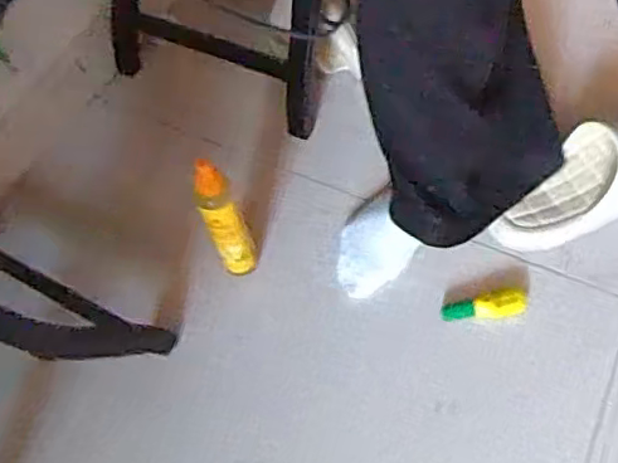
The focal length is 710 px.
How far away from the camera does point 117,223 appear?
106.5cm

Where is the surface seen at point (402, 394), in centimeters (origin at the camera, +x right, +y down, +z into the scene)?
(10.7, 18.2, 82.1)

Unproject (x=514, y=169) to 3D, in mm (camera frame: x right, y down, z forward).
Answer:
(251, -77, 849)

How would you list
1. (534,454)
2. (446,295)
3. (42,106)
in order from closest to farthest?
1. (534,454)
2. (446,295)
3. (42,106)

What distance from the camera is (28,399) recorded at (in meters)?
0.854

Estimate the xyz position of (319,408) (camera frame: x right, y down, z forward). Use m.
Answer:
(0.013, 0.201, 0.839)

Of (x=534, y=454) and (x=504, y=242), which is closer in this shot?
(x=534, y=454)

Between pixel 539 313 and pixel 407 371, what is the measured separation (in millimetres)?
168

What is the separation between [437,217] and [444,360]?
16.7cm

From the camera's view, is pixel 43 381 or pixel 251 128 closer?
pixel 43 381

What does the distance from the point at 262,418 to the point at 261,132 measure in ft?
1.469

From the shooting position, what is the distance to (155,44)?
1.064 metres

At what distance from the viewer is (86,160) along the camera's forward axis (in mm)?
1027

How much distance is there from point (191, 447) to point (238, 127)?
1.582ft

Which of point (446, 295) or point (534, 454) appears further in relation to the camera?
point (446, 295)

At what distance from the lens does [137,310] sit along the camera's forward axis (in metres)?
1.070

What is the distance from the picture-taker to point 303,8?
2.776 ft

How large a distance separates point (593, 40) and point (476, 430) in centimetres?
54.4

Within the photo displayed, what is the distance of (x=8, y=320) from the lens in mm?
941

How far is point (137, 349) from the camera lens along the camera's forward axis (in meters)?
0.826

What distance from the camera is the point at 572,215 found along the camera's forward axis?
0.847 metres

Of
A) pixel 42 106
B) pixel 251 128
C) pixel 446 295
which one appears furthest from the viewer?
pixel 251 128

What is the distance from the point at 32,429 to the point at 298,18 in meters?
0.568
